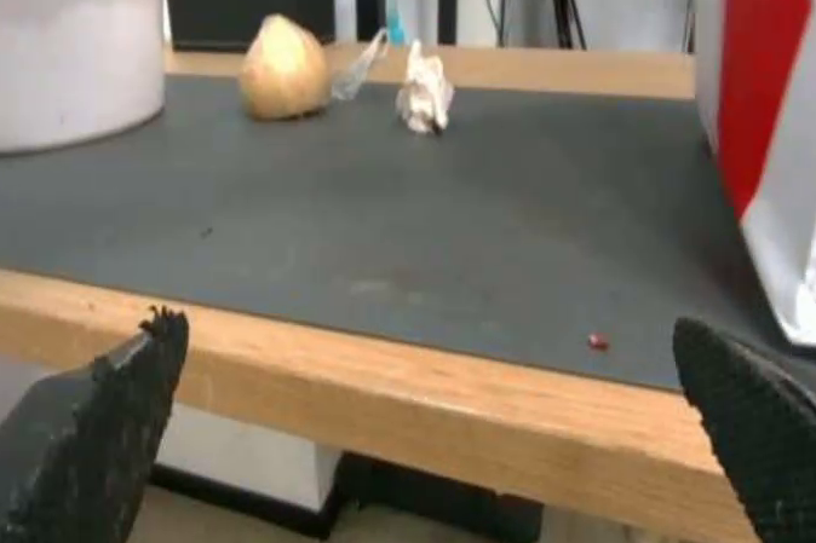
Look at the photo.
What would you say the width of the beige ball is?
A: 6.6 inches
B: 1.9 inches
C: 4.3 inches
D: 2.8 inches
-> D
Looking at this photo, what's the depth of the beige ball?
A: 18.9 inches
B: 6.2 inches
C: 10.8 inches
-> A
